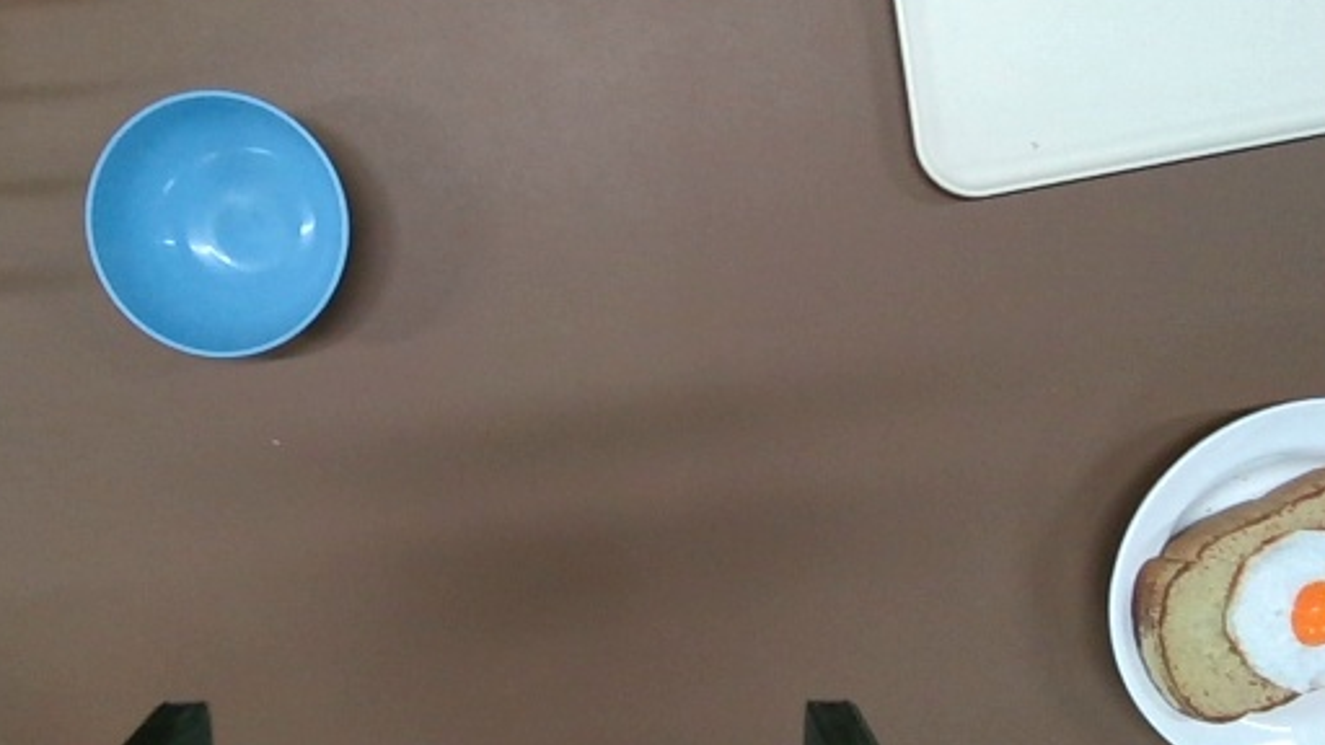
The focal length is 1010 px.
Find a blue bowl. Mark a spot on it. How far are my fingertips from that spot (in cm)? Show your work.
Where the fingertips would meet: at (512, 724), depth ≈ 16.4 cm
Blue bowl: at (213, 210), depth ≈ 54.4 cm
Forward = object depth − fingertip depth = 54.4 − 16.4 = 38.0 cm
Right of the fingertips ≈ -18.6 cm
Down from the fingertips ≈ -13.5 cm
Distance = √(forward² + right² + down²) = √(38.0² + (-18.6)² + (-13.5)²) = 44.4 cm
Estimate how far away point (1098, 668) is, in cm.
56.9
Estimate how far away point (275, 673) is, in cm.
58.6
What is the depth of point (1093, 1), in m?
0.527
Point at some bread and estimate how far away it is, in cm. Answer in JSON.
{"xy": [1202, 671], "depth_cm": 52.2}
